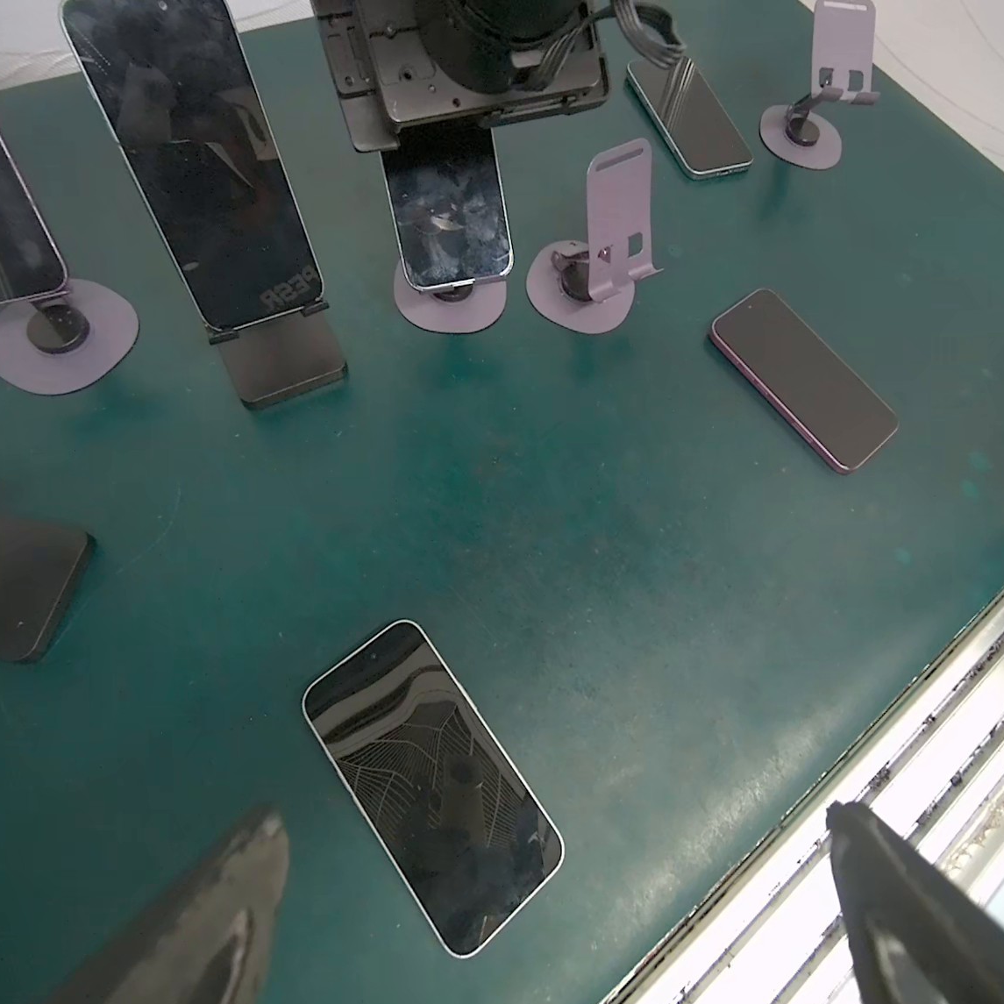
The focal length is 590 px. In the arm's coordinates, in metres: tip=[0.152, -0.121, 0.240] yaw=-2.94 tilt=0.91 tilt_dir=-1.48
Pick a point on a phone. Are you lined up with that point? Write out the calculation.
Phone: pixel (446, 801)
Going straight down, the gripper lands at: (487, 819)
Gap right in the image ≈ -0.022 m
Gap up in the image ≈ 0.008 m
Image right, in the arm's axes = (cos(yaw), sin(yaw)) = (cos(-2.94), sin(-2.94)) = (-0.980, -0.200)
Image up, in the arm's axes = (-sin(yaw), cos(yaw)) = (0.200, -0.980)
Move = gap right × image right + gap up × image up = -0.022 × (-0.980, -0.200) + 0.008 × (0.200, -0.980) = (0.023, -0.003) m
Target = tip + move = (0.152, -0.121) + (0.023, -0.003) = (0.175, -0.124) m
Length of the move = √(0.023² + (-0.003)²) = 0.023 m
Lined up (within 0.02 m)? 0.023 ≥ 0.02, so no
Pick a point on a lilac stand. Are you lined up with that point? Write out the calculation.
Lilac stand: pixel (429, 312)
Going straight down, the gripper lands at: (487, 819)
Gap right in the image ≈ -0.054 m
Gap up in the image ≈ 0.309 m
Image right, in the arm's axes = (cos(yaw), sin(yaw)) = (cos(-2.94), sin(-2.94)) = (-0.980, -0.200)
Image up, in the arm's axes = (-sin(yaw), cos(yaw)) = (0.200, -0.980)
Move = gap right × image right + gap up × image up = -0.054 × (-0.980, -0.200) + 0.309 × (0.200, -0.980) = (0.115, -0.292) m
Target = tip + move = (0.152, -0.121) + (0.115, -0.292) = (0.267, -0.413) m
Length of the move = √(0.115² + (-0.292)²) = 0.314 m
Lined up (within 0.02 m)? 0.314 ≥ 0.02, so no
